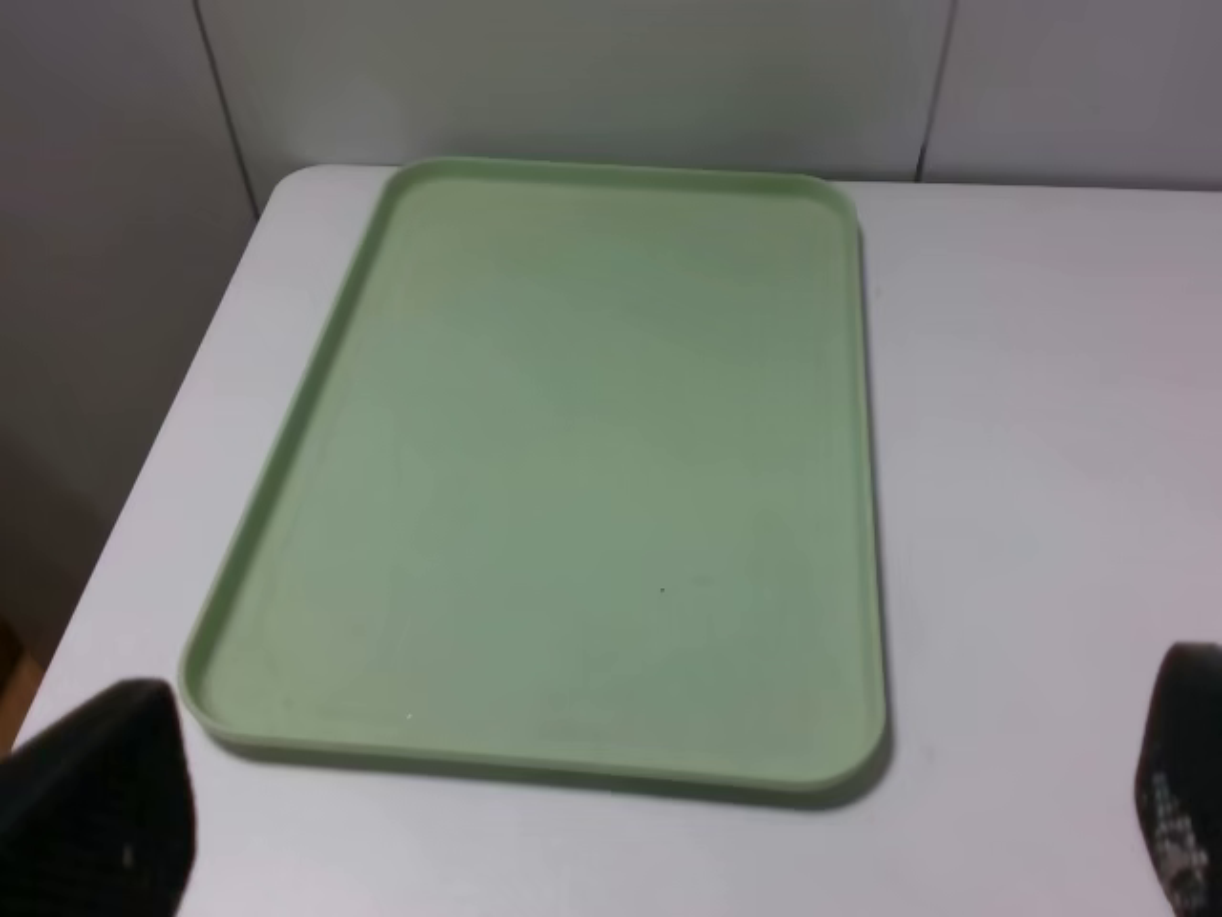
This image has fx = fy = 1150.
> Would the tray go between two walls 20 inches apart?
Yes
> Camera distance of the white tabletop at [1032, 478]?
20.6 inches
